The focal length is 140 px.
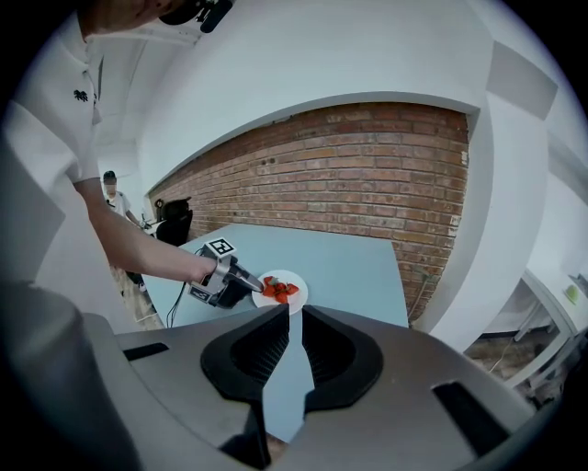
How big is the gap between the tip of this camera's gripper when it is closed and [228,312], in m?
0.32

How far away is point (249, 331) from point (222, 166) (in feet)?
4.00

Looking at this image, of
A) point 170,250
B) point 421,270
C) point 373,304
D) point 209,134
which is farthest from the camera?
point 209,134

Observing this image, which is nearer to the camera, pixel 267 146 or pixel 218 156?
pixel 267 146

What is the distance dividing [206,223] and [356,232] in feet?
4.82

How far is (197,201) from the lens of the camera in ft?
4.35

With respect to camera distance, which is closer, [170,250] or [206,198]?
[170,250]

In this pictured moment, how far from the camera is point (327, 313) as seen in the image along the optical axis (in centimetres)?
8.9

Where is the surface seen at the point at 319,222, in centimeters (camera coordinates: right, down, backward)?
(14.2, -7.3, -78.2)

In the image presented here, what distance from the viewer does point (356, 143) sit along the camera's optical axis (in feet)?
1.80

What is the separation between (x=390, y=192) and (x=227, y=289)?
735mm

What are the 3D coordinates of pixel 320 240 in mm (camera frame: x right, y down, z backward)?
(129, 28, -689)

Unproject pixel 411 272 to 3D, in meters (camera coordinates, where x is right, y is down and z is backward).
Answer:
(0.637, 0.206, -0.613)

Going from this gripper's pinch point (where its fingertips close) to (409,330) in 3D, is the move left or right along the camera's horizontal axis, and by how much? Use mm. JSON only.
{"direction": "right", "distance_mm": 70}

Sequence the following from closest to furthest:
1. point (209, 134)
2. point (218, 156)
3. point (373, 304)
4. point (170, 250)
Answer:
1. point (170, 250)
2. point (373, 304)
3. point (209, 134)
4. point (218, 156)

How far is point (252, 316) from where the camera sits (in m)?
0.08

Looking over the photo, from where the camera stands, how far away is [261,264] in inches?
21.11

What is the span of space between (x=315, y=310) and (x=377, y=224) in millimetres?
681

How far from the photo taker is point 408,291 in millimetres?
648

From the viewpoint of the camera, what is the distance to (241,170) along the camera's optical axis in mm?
907

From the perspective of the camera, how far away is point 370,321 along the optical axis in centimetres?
7.1

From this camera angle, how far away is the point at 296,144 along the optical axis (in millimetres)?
678

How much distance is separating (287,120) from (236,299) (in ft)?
2.83

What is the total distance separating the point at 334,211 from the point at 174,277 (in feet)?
2.33

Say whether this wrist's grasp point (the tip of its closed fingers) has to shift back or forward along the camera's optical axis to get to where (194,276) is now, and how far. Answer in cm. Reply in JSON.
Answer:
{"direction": "forward", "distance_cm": 14.6}

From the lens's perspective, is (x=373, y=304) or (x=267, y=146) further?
(x=267, y=146)

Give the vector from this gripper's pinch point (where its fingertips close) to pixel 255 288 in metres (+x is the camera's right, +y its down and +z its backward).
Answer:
(-0.092, 0.084, -0.229)
